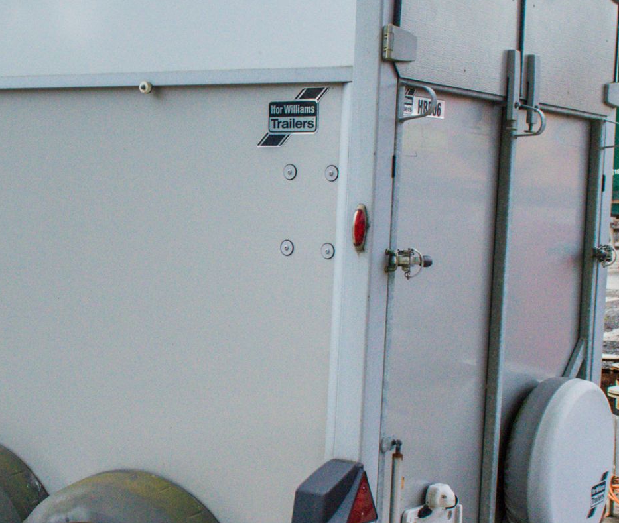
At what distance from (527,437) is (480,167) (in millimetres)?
1055

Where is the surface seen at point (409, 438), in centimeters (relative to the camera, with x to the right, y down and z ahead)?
(34, 60, 385)

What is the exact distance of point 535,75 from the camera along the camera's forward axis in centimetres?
428

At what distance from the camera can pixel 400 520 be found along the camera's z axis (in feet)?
12.5

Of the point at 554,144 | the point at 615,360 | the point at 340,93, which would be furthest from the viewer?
the point at 615,360

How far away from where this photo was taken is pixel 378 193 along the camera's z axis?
11.6 feet

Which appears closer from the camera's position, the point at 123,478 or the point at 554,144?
the point at 123,478

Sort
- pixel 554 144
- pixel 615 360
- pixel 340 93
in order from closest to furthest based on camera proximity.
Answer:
pixel 340 93
pixel 554 144
pixel 615 360

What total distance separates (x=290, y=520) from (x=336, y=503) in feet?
0.71

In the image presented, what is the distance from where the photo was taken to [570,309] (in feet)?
16.1

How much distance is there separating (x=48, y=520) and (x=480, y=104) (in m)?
2.17

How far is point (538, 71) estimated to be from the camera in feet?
14.2

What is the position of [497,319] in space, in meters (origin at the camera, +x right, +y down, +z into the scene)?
(0.71, 0.22, 4.27)

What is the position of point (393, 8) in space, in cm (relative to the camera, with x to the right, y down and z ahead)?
(26, -80, 351)

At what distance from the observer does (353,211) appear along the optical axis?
11.5 ft

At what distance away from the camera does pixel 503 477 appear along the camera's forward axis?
4402 mm

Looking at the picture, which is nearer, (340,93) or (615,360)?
(340,93)

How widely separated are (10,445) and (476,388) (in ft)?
6.03

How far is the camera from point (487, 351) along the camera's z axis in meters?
4.30

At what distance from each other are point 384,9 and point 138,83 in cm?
96

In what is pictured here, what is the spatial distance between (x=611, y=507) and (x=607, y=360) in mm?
1396

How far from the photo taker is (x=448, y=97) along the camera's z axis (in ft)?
12.8
